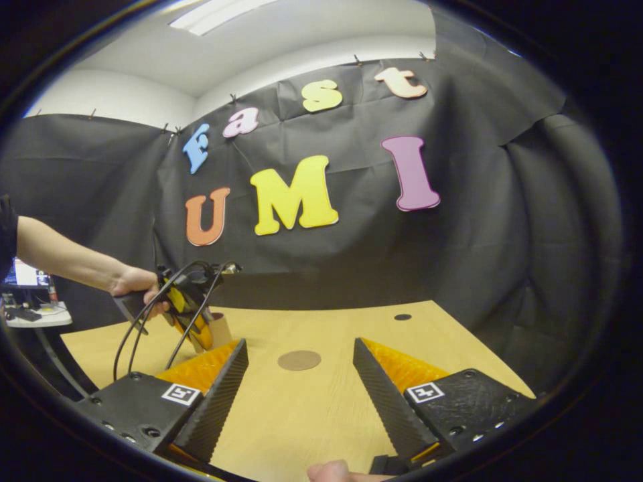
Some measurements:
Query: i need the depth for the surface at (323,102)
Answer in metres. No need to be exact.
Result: About 0.80 m.
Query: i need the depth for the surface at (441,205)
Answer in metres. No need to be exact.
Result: About 0.60 m.
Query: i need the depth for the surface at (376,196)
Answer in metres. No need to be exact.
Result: About 0.67 m.
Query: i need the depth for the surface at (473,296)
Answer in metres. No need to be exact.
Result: About 0.56 m.
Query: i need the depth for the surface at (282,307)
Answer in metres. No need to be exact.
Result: About 0.77 m.
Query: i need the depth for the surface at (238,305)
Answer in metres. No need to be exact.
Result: About 0.82 m.
